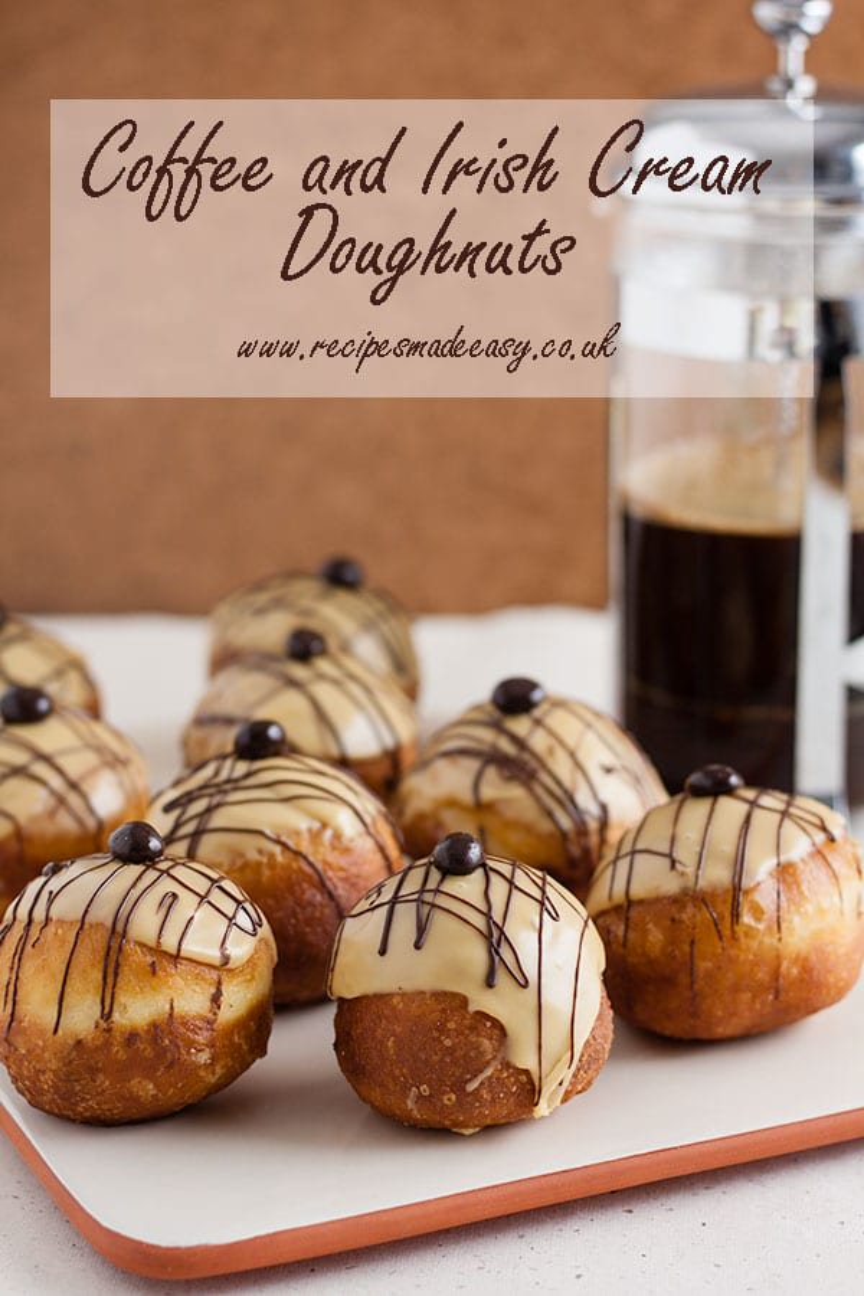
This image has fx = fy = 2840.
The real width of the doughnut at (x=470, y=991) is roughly 0.070 metres.
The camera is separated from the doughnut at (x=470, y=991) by 0.694 metres.
